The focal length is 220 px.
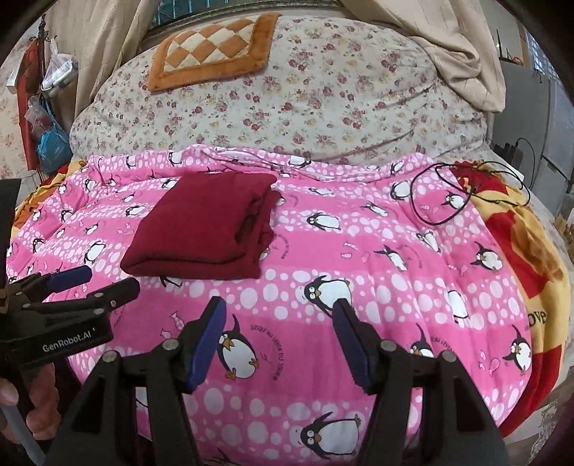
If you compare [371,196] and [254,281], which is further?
[371,196]

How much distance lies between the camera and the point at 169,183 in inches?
19.71

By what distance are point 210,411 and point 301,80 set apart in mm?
656

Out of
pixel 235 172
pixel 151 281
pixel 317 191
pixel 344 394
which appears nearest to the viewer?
pixel 344 394

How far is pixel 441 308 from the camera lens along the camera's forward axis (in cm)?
17.4

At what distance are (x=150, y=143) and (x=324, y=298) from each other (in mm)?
655

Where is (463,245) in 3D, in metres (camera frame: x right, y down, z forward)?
(0.273, 0.000, 0.236)

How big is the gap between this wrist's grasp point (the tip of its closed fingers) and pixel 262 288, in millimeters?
100

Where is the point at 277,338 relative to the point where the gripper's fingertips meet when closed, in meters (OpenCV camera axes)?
(-0.001, 0.048, 0.057)

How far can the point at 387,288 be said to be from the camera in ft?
0.686

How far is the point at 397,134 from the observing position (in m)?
0.438

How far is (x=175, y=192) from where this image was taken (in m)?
0.338

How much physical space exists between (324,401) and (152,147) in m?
0.709

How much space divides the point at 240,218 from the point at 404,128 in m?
0.483

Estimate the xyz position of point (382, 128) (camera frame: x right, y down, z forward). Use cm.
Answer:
(26.4, -29.0, 44.8)

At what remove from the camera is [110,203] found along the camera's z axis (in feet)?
1.430

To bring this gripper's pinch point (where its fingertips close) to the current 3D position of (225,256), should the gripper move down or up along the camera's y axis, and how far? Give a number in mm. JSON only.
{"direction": "up", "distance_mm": 25}

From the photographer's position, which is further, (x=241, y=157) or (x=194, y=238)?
(x=241, y=157)

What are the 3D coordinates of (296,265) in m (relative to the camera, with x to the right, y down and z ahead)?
(0.021, 0.024, 0.250)

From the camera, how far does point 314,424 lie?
0.429 ft

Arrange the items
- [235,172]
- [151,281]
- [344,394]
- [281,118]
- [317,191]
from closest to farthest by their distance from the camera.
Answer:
[344,394]
[151,281]
[235,172]
[317,191]
[281,118]

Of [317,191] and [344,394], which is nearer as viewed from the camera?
[344,394]

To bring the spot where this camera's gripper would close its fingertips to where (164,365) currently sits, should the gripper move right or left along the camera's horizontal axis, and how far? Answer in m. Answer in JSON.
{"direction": "left", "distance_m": 0.039}

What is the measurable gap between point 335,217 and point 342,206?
0.048m

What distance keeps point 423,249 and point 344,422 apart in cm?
24.1

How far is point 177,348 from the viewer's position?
69 mm

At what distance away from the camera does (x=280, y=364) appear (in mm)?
169
